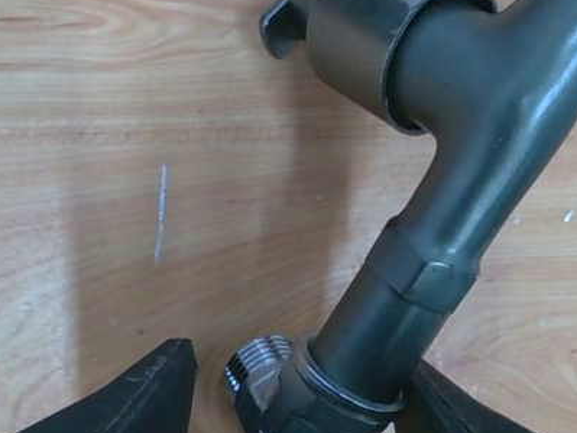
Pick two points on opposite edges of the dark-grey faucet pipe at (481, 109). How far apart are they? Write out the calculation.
Physical size ≈ 3.2 cm
Edge pixels: (400, 42), (546, 163)
Size in pixels = √((546 - 400)² + (163 - 42)²) = 190 px
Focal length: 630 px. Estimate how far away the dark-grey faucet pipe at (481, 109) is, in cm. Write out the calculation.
Depth = focal length × physical size / size in pixels = 630 × 3.2 / 190 = 10.6 cm
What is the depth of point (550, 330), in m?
0.168
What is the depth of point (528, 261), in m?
0.164
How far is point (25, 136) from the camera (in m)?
0.139
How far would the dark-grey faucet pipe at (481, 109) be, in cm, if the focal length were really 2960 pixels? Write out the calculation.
Depth = focal length × physical size / size in pixels = 2960 × 3.2 / 190 = 49.9 cm
